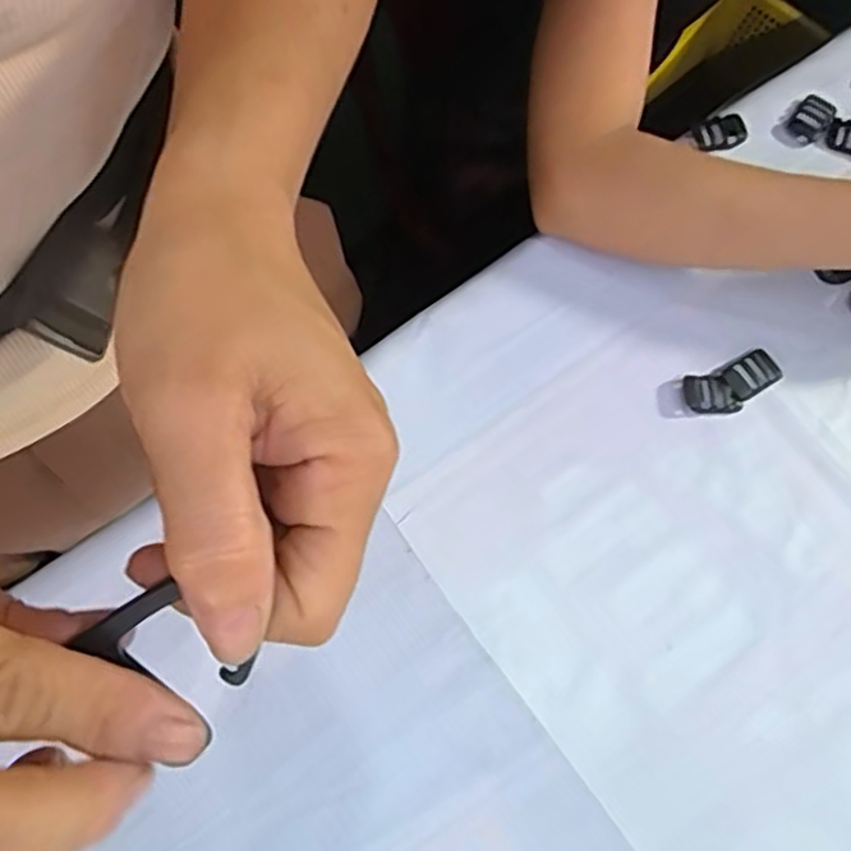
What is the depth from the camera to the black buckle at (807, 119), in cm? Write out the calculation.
Opposite edges: (824, 99), (796, 140)
Physical size parallel to the image plane ~ 3.7 cm
Size in the image = sqrt((824 - 796)**2 + (140 - 99)**2) = 50 px
Focal length ~ 780 px
Distance from the camera = focal length * physical size / size in the image = 780 * 3.7 / 50 = 57.7 cm
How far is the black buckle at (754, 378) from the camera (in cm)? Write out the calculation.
Opposite edges: (731, 392), (776, 362)
Physical size parallel to the image plane ~ 3.5 cm
Size in the image = sqrt((776 - 731)**2 + (392 - 362)**2) = 54 px
Distance from the camera = focal length * physical size / size in the image = 780 * 3.5 / 54 = 50.6 cm
